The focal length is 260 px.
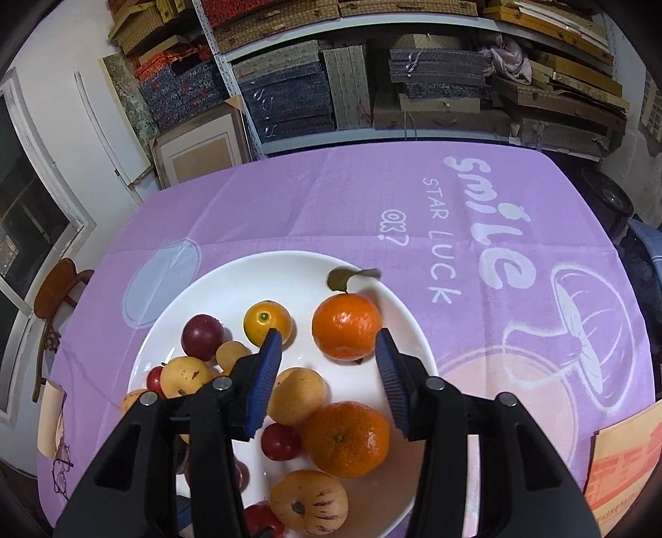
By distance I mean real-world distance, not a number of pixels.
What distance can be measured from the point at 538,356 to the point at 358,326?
155mm

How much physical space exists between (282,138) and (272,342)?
1.221 metres

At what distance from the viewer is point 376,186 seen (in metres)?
0.318

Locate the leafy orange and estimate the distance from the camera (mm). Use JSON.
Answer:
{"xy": [346, 327], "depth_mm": 153}

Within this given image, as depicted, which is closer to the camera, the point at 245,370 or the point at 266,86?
the point at 245,370

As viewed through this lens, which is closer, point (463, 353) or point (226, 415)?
point (226, 415)

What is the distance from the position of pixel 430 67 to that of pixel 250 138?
864mm

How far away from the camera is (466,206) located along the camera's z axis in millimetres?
260

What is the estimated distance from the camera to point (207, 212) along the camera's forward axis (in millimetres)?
385

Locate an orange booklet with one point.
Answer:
(621, 468)

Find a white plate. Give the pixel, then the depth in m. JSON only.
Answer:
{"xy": [257, 282], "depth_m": 0.226}

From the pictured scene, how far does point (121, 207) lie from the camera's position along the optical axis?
1019mm

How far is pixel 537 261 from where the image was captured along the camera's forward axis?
19.3 centimetres

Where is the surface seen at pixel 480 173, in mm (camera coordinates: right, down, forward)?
(221, -142, 296)

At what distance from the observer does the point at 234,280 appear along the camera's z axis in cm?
22.7

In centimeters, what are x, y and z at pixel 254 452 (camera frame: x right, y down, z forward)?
(-5.3, 13.2, 14.6)

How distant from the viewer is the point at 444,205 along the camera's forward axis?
10.62 inches

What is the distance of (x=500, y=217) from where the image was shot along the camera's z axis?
0.239 meters

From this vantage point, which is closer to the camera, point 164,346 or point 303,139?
point 164,346

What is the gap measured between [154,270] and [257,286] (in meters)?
0.226
